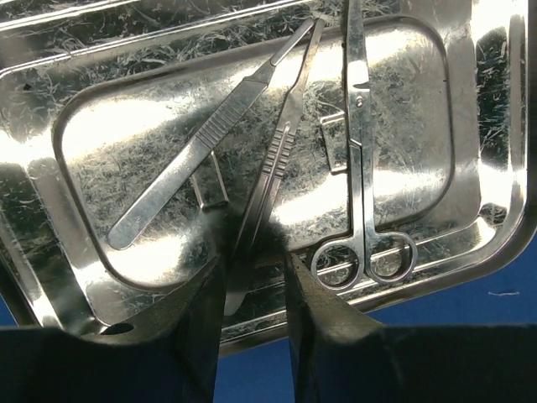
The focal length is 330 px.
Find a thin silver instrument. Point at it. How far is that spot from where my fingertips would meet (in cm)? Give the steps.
Where the fingertips would meet: pixel (255, 258), depth ≈ 14.8 cm
Thin silver instrument: pixel (131, 224), depth ≈ 14.1 cm
Forward = object depth - fingertip depth = 14.1 - 14.8 = -0.7 cm
Right of the fingertips ≈ -5.4 cm
Down from the fingertips ≈ -1.6 cm
Straight-line distance = sqrt(forward^2 + right^2 + down^2) = sqrt((-0.7)^2 + (-5.4)^2 + (-1.6)^2) = 5.7 cm
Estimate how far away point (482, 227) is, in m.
0.17
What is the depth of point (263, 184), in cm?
14.5
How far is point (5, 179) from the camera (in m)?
0.13
